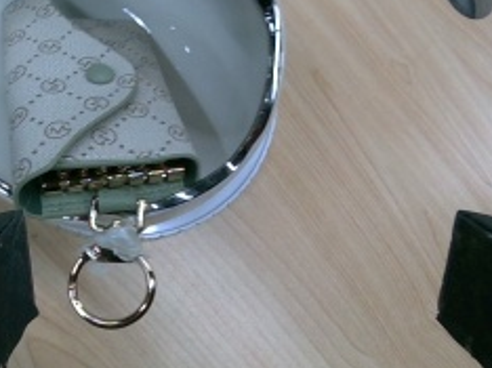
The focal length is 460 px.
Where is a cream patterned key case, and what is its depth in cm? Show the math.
Pixel: (99, 135)
Opposite edges: (10, 108), (171, 98)
Size in pixels = √((171 − 10)² + (108 − 98)²) = 161 px
Actual size ≈ 5.9 cm
Depth = focal length × actual size / size in pixels = 460 × 5.9 / 161 = 16.9 cm
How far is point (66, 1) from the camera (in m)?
0.21
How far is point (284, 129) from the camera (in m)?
0.27
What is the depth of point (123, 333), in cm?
23.1
